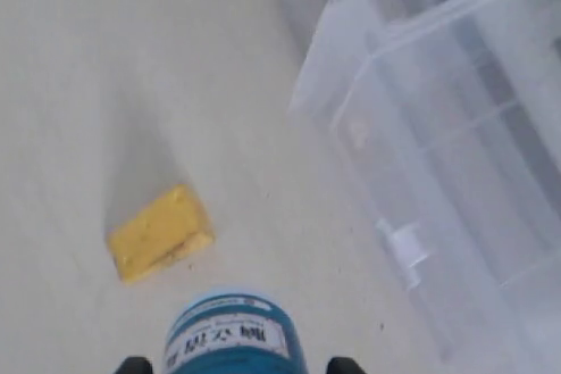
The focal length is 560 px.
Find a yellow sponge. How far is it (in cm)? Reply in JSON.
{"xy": [173, 227], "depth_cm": 36.0}
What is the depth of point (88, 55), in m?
0.422
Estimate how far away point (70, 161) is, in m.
0.400
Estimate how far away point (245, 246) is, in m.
0.402
